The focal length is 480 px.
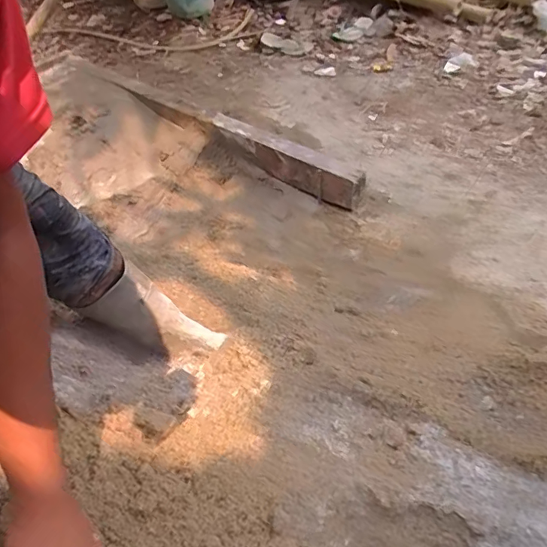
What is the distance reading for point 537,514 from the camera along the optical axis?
730 millimetres

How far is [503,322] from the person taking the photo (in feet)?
3.665

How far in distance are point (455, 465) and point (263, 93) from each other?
5.204 feet

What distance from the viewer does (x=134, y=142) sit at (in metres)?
1.705

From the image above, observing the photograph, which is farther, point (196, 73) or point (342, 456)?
point (196, 73)

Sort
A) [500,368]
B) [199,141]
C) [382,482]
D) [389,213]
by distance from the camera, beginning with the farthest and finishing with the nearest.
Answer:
[199,141]
[389,213]
[500,368]
[382,482]

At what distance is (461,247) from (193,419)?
0.913 m

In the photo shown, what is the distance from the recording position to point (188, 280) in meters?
1.070

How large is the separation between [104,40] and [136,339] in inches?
83.96

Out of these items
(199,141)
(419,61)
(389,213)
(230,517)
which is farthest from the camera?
(419,61)

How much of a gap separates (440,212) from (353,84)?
915 millimetres

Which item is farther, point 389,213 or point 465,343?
point 389,213

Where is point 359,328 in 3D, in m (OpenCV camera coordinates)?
(0.198, 0.127, 1.105)

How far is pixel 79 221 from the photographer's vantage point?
69.9cm

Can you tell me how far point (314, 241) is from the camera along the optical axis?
1366mm

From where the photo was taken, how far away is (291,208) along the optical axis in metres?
1.483

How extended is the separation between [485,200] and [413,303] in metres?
0.476

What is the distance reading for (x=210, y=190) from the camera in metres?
1.565

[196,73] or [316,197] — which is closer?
[316,197]

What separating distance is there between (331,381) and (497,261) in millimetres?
629

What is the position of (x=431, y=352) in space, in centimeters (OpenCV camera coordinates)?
(35.1, 17.5, 106.9)

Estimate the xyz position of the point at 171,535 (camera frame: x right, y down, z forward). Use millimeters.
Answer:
(-128, 329, 603)

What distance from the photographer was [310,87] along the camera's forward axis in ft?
6.489
